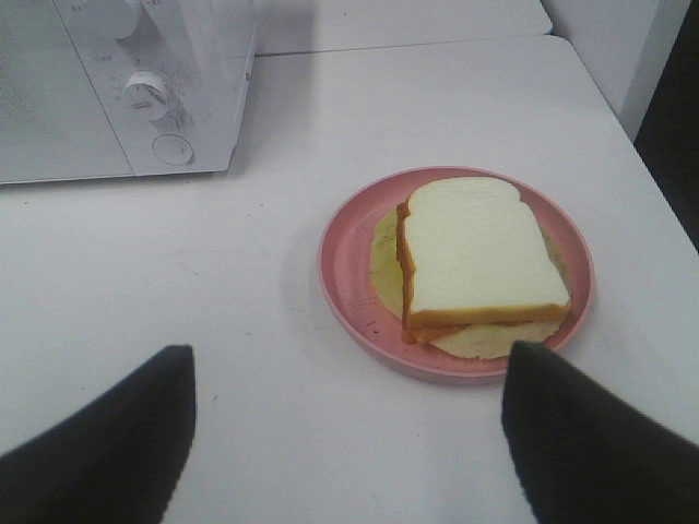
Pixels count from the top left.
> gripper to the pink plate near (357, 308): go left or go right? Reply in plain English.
That's right.
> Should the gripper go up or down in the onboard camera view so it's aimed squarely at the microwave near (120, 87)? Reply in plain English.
Up, in its own frame.
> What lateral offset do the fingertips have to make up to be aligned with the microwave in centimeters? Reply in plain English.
18.5 cm left or so.
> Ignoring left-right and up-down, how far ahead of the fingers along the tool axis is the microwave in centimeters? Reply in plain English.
38.1 cm.
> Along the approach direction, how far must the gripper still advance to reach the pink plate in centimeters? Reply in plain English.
Around 27.6 cm to go.
